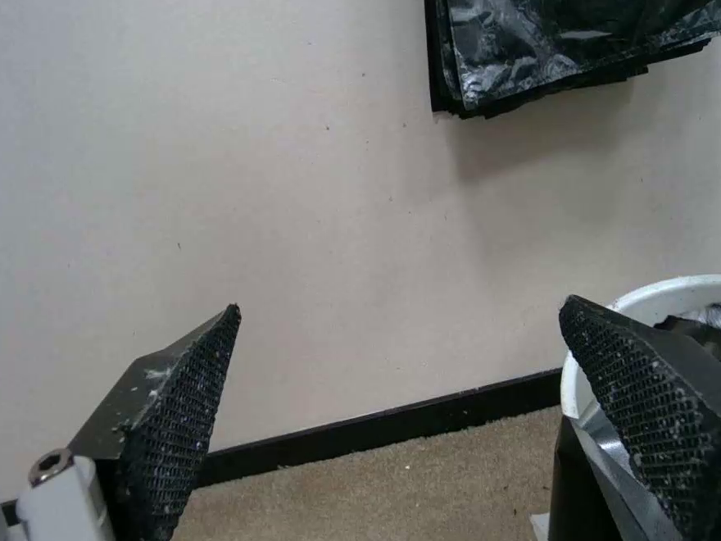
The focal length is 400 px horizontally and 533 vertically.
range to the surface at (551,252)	60.1 cm
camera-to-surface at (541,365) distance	65.6 cm
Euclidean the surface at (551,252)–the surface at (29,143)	78.7 cm
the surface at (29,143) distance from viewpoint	59.4 cm
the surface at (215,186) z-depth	60.0 cm
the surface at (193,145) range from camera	58.4 cm
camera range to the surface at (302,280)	63.4 cm
